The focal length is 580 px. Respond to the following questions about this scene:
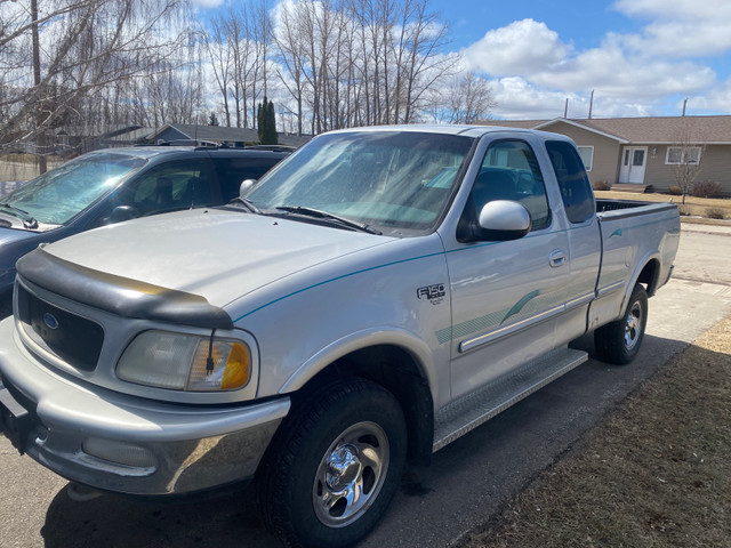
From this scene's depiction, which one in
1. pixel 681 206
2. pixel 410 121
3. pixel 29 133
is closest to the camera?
pixel 29 133

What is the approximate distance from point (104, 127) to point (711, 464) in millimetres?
14655

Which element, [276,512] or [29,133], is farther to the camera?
[29,133]

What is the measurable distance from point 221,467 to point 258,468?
284 millimetres

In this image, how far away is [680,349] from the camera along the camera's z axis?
5.94 meters

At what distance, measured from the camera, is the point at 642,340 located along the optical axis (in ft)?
19.3

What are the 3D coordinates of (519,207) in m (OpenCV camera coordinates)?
(0.82, -0.36, 3.07)

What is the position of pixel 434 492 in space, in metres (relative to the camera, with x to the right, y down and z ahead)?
(0.39, 1.25, 3.28)

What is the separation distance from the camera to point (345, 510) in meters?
2.73

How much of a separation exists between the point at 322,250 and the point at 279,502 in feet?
3.59

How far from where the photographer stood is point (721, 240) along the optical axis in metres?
15.1

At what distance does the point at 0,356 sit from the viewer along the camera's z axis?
2.73m

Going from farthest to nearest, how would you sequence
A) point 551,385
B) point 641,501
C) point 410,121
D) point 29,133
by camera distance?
point 410,121 > point 29,133 > point 551,385 > point 641,501

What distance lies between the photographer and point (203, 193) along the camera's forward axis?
577cm

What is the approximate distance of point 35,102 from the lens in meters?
10.2

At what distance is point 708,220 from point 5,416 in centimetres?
2159

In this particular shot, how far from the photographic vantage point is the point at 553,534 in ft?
9.56

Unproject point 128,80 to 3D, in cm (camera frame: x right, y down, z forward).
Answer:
(-474, -387, 1150)

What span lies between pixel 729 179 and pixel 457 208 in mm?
35192

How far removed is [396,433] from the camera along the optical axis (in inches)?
111

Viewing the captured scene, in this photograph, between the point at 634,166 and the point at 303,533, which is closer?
the point at 303,533

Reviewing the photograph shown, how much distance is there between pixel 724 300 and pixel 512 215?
22.1 ft

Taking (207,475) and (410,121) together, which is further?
(410,121)
